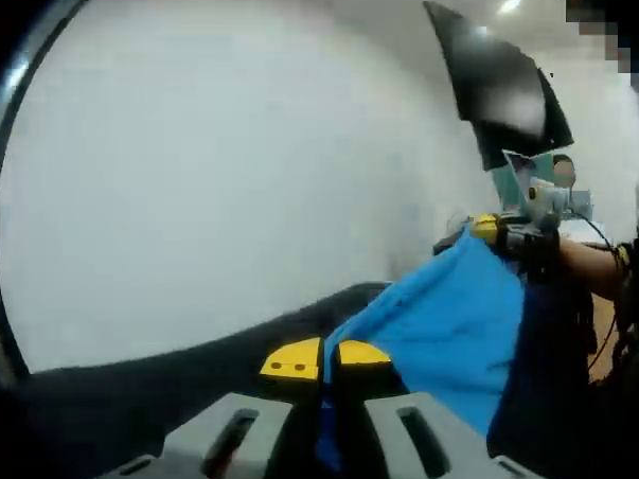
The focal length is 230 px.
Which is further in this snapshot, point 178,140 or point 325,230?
point 325,230

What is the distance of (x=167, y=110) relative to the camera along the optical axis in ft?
1.39

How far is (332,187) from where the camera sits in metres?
0.78

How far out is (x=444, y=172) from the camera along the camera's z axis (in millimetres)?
1457

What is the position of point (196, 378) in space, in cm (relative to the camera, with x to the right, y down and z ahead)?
(-21.6, 24.3, 29.2)

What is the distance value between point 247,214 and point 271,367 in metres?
0.54

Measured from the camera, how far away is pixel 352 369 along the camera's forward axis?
75mm

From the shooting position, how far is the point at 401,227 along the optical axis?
1.04 metres

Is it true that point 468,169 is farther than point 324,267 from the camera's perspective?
Yes

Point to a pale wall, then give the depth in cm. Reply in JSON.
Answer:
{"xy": [223, 163], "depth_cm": 53.4}

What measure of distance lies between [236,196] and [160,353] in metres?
0.45

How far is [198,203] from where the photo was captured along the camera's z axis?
0.49 meters

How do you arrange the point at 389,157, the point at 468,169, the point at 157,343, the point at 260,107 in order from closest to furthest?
1. the point at 157,343
2. the point at 260,107
3. the point at 389,157
4. the point at 468,169

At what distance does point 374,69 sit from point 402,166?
2.250 ft

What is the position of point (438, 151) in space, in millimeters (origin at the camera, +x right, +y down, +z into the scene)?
(886, -662, 1415)

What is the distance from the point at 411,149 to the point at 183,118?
117.9 centimetres

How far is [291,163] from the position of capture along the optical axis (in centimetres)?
67.6

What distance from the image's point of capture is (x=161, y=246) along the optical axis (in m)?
0.42

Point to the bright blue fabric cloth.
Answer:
[449, 313]
